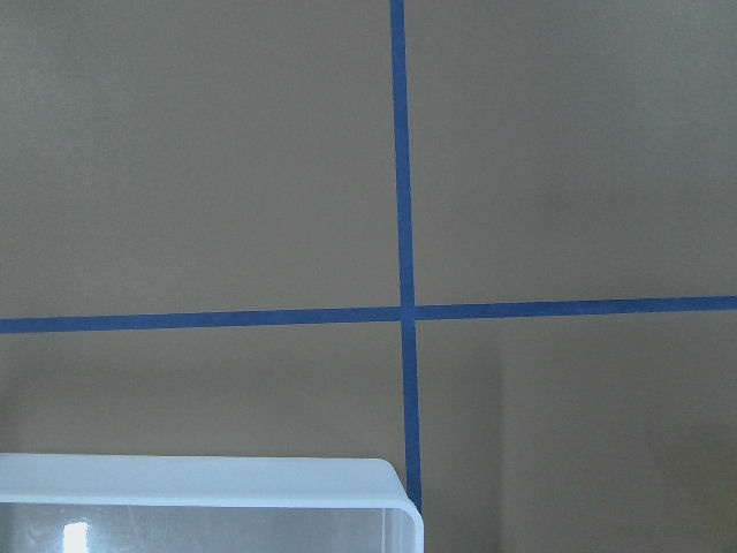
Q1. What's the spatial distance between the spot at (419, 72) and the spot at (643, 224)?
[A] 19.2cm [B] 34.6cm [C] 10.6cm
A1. [A]

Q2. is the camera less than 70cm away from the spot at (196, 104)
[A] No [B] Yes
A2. [B]

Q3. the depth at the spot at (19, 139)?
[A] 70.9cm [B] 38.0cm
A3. [B]

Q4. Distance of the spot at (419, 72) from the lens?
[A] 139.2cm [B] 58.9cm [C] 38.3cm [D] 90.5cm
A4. [C]

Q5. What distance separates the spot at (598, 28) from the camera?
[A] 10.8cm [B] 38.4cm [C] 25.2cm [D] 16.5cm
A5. [B]

